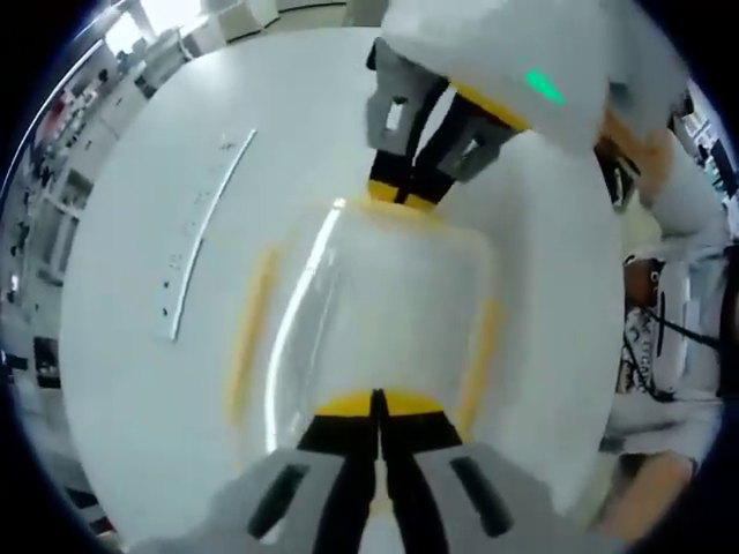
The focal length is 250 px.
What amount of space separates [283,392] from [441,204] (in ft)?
0.753

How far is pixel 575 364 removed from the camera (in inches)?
7.29

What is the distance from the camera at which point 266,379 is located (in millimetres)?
189

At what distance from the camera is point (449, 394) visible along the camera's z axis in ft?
0.609

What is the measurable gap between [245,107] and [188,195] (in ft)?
0.550

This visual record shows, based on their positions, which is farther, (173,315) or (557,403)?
(173,315)

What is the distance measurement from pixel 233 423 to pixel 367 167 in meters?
0.294

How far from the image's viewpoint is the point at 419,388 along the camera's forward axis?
0.614 ft

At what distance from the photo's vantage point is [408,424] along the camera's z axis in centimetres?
7.1

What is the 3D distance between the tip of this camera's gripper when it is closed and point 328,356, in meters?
0.081

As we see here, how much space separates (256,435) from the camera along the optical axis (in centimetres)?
17.6

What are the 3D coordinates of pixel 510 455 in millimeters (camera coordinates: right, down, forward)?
(137, 179, 166)

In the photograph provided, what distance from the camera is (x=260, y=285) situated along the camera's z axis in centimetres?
20.9

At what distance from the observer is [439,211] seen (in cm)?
22.4

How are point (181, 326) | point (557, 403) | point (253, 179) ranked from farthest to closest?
point (253, 179) → point (181, 326) → point (557, 403)

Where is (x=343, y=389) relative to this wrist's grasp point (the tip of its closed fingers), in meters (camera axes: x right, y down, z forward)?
(-0.023, 0.044, 0.063)

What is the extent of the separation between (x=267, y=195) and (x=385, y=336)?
18.6 cm

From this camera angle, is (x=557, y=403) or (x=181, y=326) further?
(x=181, y=326)

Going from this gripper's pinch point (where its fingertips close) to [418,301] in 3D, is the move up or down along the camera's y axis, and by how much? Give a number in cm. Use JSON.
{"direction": "up", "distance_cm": 3.0}

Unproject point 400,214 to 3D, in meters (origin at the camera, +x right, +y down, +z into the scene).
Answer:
(0.024, -0.059, 0.223)

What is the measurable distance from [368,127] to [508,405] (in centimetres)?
24.6

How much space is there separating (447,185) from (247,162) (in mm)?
243

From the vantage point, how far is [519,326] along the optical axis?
19.8cm

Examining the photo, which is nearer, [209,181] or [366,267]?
[366,267]

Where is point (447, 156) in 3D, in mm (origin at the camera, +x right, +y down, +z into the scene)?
(38, -63, 113)

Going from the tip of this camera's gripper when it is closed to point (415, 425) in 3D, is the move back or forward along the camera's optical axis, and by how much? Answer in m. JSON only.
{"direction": "back", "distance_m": 0.054}

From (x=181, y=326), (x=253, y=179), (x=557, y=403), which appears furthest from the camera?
(x=253, y=179)
